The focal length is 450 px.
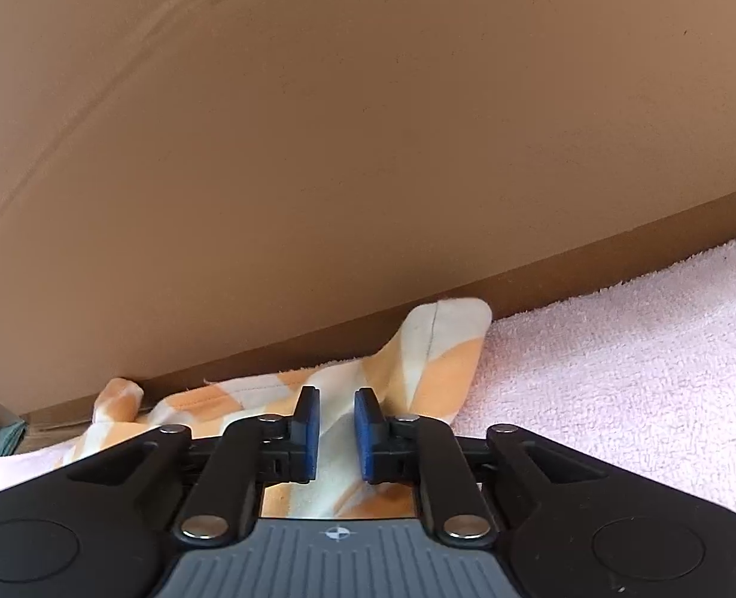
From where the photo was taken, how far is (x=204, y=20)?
0.119 meters

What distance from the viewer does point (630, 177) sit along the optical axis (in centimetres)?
14.6

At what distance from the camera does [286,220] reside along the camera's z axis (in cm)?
17.1

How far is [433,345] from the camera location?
6.10 inches

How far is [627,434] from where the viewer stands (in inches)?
4.70

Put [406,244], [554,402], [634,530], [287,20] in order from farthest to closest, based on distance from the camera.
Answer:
[406,244], [554,402], [287,20], [634,530]

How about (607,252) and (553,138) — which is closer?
(553,138)

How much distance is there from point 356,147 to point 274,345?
0.116m

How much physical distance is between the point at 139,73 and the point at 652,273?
218 mm

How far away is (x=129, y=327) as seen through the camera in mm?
225

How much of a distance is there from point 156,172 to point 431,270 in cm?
11.9

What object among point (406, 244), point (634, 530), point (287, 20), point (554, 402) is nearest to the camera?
point (634, 530)

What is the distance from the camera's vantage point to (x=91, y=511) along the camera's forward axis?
0.168 feet

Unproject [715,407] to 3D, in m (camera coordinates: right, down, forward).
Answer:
(0.111, 0.034, 0.106)

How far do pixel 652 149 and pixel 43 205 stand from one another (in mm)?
268

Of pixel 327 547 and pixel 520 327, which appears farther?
pixel 520 327

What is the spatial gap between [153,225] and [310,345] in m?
0.096

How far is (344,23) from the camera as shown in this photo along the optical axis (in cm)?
11.9

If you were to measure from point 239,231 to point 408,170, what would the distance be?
73 millimetres

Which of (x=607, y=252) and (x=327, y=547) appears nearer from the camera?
(x=327, y=547)

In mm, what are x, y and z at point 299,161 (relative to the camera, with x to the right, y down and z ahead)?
(-24, -49, 153)

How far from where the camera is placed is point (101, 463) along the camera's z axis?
6.7 centimetres

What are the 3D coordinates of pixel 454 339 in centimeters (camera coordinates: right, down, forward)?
(3.0, 1.4, 15.5)
